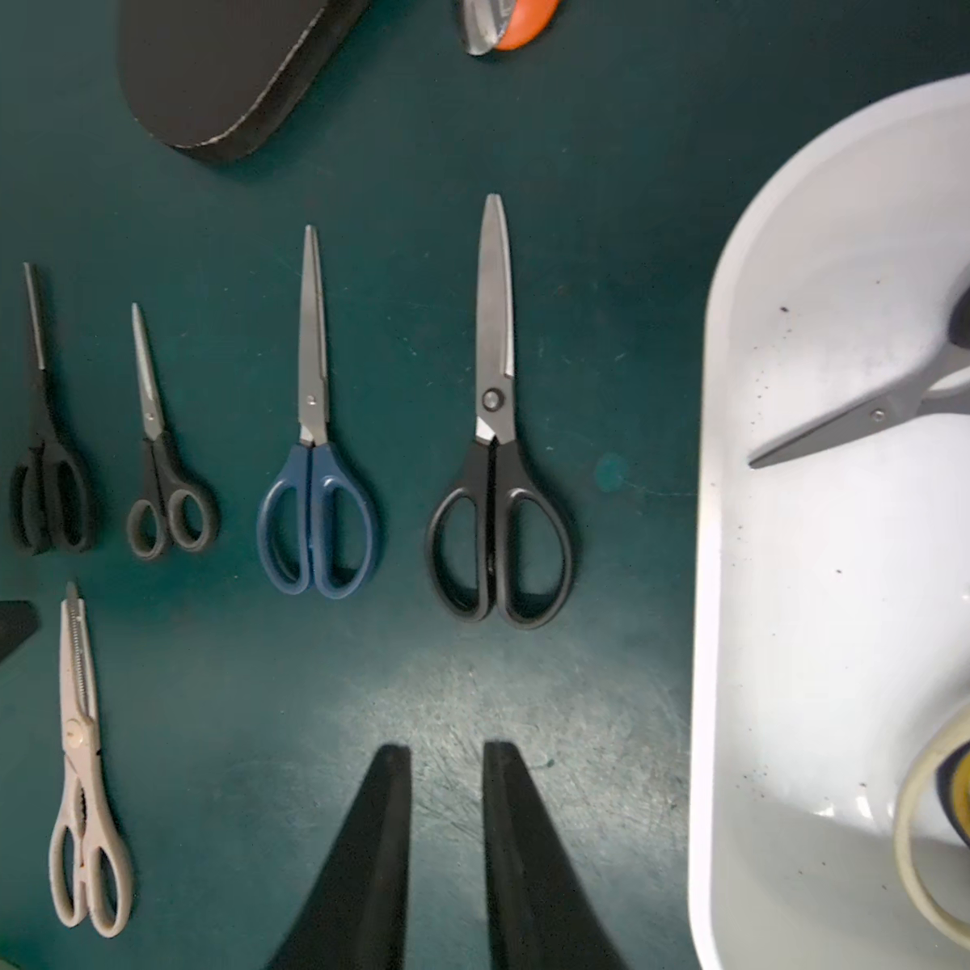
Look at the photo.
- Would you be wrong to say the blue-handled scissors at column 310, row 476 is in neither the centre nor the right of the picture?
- No
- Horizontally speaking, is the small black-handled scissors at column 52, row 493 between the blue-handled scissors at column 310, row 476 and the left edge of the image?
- Yes
